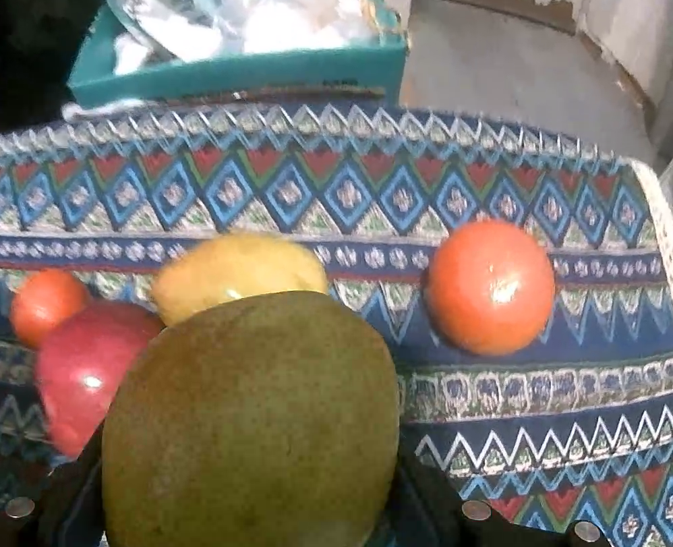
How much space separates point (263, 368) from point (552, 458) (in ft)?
0.634

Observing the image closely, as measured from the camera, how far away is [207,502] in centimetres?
6.5

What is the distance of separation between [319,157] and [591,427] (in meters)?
0.230

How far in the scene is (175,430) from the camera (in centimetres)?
6.8

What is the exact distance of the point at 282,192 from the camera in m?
0.253

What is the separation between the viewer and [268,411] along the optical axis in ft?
0.235

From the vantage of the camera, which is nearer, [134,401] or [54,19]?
[134,401]

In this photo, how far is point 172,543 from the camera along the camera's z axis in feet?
0.207

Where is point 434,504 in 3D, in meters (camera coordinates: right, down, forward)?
(0.023, 0.046, 0.075)

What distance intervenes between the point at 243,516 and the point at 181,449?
1.7 cm

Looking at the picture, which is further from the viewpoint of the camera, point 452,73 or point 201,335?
point 452,73

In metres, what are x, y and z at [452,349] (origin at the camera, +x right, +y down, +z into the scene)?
(0.065, 0.040, 0.221)

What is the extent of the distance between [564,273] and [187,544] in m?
0.259

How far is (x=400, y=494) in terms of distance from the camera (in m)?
0.085

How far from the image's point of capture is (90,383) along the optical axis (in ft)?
0.439

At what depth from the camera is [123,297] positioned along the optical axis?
8.55 inches

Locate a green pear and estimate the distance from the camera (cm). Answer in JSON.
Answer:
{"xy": [251, 447], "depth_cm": 6.9}

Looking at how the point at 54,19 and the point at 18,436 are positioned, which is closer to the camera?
the point at 18,436
